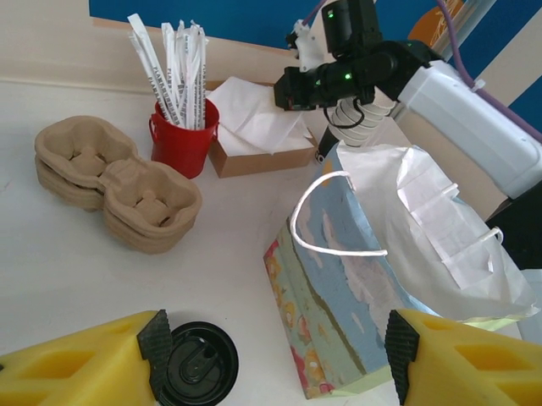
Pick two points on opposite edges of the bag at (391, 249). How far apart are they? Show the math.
Actual size ≈ 27.8 cm
Endpoints: (277, 302), (473, 212)
Size in the image = √((473 − 277)² + (302 − 212)²) = 216 px
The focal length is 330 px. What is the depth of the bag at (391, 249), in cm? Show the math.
Depth = focal length × actual size / size in the image = 330 × 27.8 / 216 = 42.5 cm
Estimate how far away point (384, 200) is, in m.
0.42
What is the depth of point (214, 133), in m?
0.55
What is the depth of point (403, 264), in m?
0.41
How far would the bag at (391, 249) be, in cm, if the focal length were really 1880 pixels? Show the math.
Depth = focal length × actual size / size in the image = 1880 × 27.8 / 216 = 242.0 cm
